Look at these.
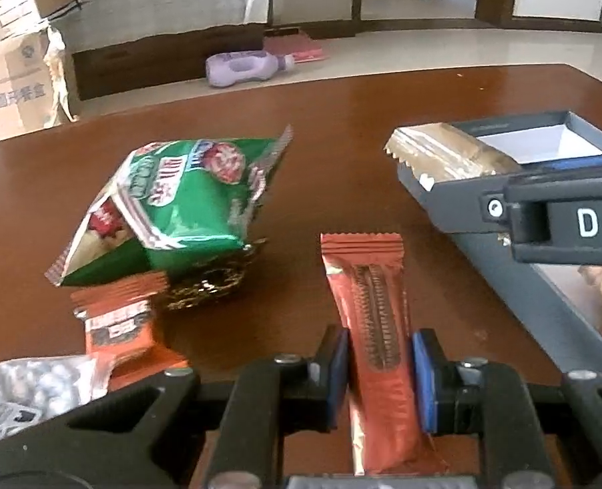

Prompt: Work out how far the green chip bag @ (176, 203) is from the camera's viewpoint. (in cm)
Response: 25.2 cm

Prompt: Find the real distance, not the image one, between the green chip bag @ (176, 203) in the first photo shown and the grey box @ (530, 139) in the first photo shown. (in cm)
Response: 30.4 cm

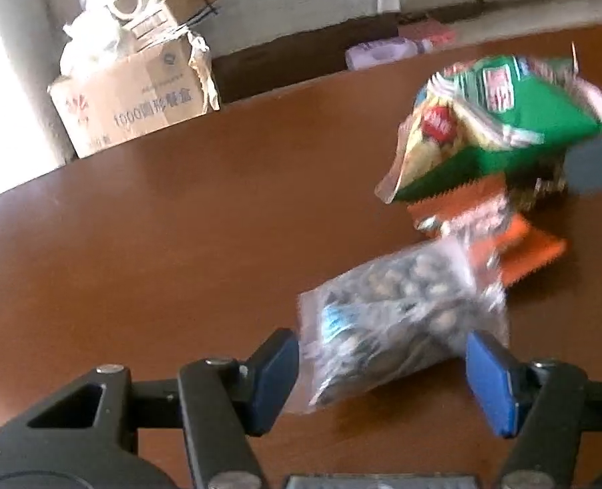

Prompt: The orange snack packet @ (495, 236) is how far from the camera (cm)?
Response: 22.2 cm

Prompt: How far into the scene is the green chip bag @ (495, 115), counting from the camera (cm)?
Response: 24.0 cm

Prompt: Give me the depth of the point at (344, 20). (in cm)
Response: 176.4 cm

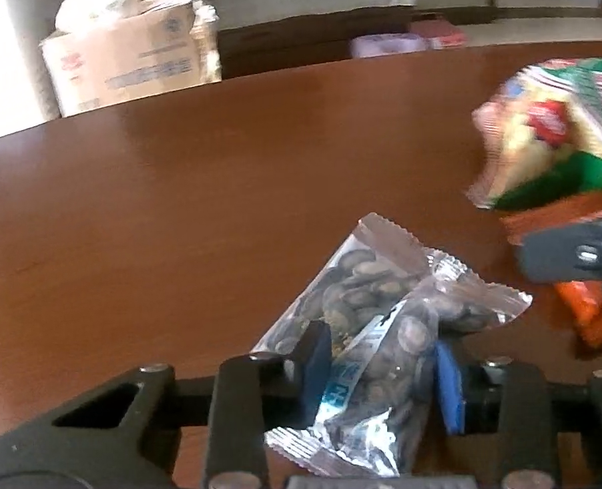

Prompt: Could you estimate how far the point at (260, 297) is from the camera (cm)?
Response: 21.2 cm

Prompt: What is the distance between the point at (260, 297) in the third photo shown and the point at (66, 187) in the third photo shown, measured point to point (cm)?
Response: 19.1 cm

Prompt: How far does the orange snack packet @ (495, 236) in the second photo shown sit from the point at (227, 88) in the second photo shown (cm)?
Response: 179.3 cm

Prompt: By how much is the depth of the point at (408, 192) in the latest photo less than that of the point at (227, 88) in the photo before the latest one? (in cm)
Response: 160.7 cm

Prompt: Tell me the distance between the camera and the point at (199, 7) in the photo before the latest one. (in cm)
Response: 140.6 cm

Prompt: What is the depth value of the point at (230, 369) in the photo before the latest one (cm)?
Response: 10.5 cm

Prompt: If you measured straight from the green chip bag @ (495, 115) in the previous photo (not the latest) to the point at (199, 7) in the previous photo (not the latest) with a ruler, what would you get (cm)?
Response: 141.5 cm

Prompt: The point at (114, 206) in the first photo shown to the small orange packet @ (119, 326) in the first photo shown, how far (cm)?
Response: 6.4 cm

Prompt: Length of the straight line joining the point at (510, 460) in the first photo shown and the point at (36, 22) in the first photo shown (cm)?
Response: 155.5 cm

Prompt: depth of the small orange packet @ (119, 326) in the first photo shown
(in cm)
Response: 23.9 cm

